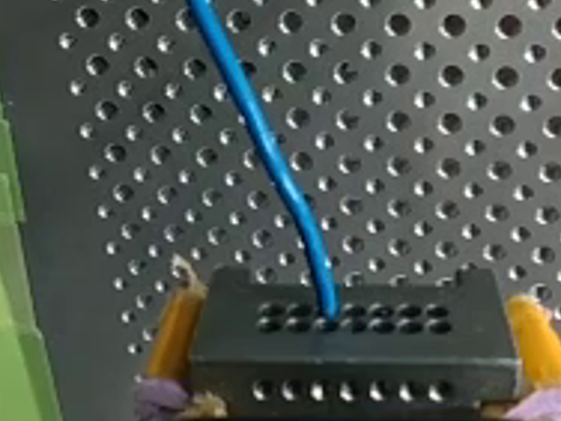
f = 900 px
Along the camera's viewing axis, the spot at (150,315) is 0.432 meters out.
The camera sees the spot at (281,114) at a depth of 0.357 meters.
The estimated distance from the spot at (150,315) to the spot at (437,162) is 0.161 meters.
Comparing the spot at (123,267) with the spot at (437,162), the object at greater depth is the spot at (123,267).
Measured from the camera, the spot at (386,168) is 0.361 meters away.
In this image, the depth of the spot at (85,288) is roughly 0.432 meters.
